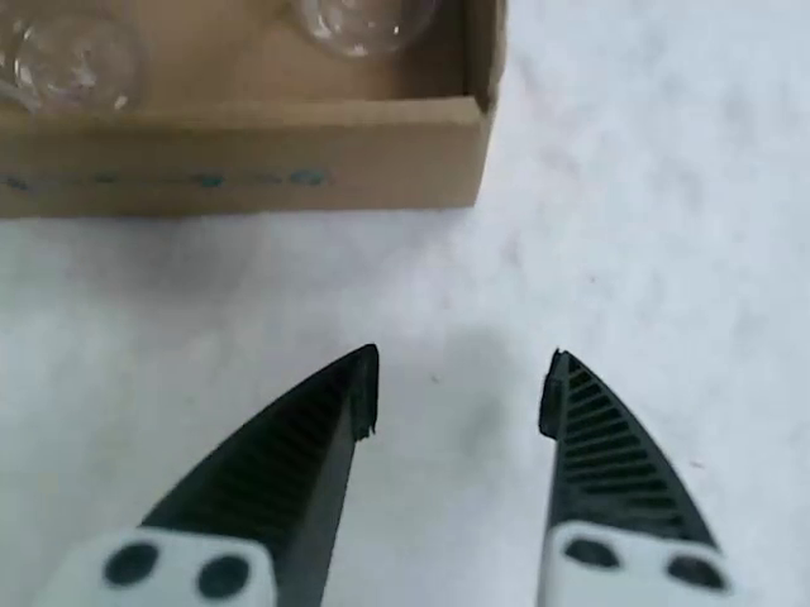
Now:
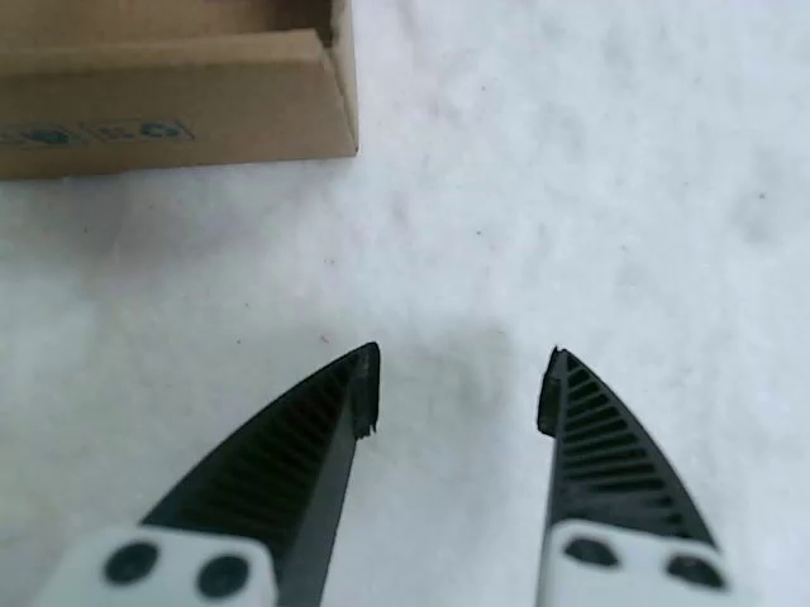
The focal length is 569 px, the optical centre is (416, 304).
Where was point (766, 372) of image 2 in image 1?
out of view
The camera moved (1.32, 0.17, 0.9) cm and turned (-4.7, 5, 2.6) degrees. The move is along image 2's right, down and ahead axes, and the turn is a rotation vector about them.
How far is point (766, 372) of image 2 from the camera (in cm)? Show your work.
Same point in image 1: out of view, so can't triangulate
Depth by eye ≈ 17.1 cm
